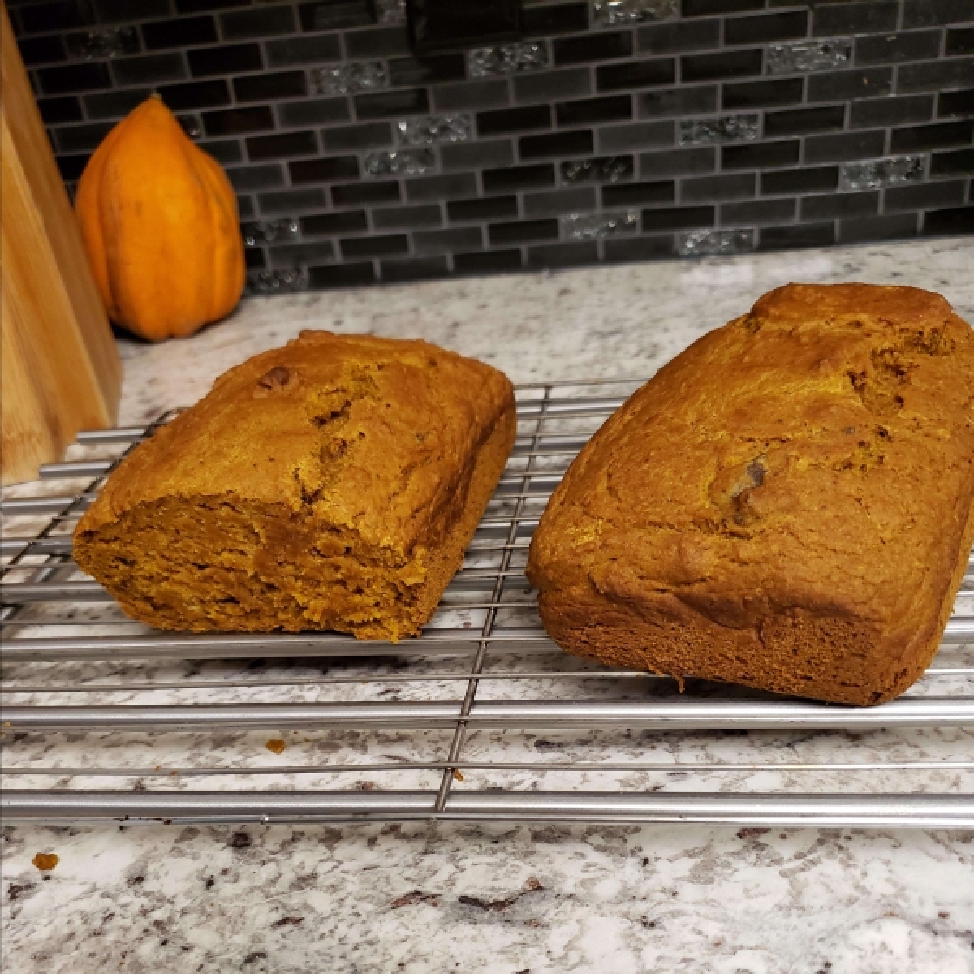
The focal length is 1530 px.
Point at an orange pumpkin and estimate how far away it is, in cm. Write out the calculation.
Position in the image: (159, 228)
Endpoints: (133, 111), (182, 335)
Size in pixels = √((182 - 133)² + (335 - 111)²) = 229 px
Actual size ≈ 10.6 cm
Depth = focal length × actual size / size in pixels = 1530 × 10.6 / 229 = 70.8 cm
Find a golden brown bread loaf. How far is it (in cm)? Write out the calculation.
Position in the image: (305, 491)
Endpoints: (88, 572), (513, 413)
Size in pixels = √((513 - 88)² + (572 - 413)²) = 454 px
Actual size ≈ 15.2 cm
Depth = focal length × actual size / size in pixels = 1530 × 15.2 / 454 = 51.2 cm
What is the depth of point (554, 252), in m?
0.775
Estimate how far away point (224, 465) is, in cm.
50.4
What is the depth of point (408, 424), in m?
0.528
